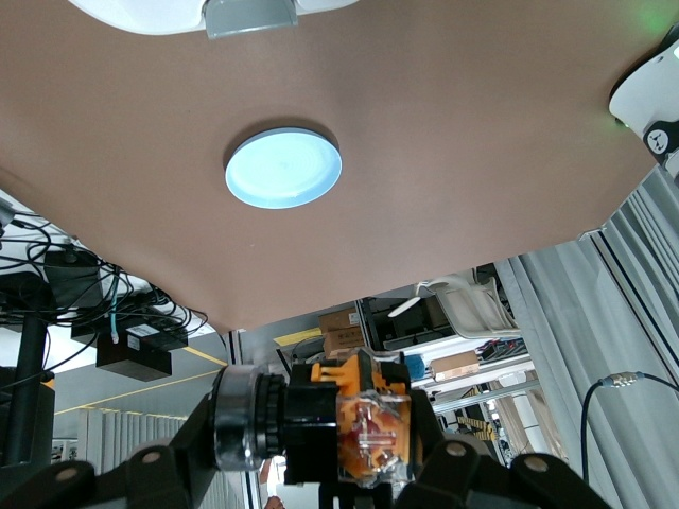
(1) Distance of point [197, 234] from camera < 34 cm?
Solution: No.
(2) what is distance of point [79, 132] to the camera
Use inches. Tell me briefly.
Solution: In camera coordinates, point [79, 132] has a depth of 20.7 in.
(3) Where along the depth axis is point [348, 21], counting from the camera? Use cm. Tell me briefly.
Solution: The camera is separated from point [348, 21] by 47.9 cm.
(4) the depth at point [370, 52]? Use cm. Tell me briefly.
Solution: The z-distance from the camera to point [370, 52] is 52.2 cm.
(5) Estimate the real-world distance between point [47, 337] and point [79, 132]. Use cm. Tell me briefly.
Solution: The estimated distance from point [79, 132] to point [47, 337] is 56.2 cm.
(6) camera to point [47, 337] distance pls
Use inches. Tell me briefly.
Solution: Point [47, 337] sits 34.3 in from the camera.
